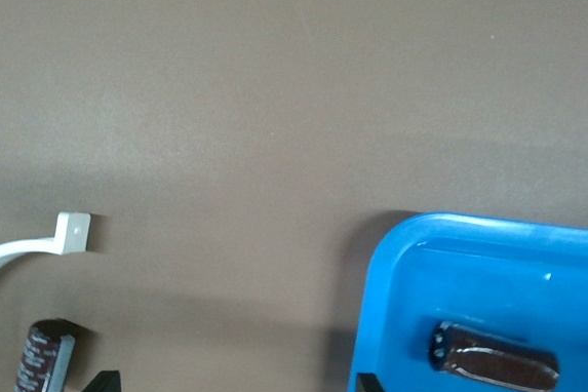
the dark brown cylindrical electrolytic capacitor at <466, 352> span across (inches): 1.0
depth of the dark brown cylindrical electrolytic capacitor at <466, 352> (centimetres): 21.8
